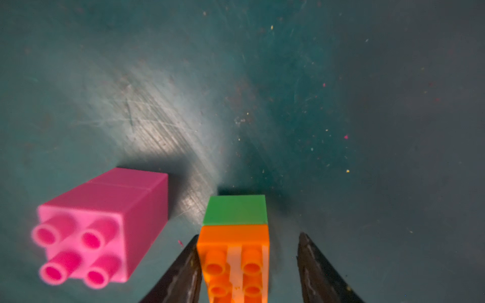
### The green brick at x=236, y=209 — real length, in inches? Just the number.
1.2

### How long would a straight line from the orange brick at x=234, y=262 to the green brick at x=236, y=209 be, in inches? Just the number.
0.9

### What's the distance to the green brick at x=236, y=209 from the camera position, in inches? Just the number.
3.5

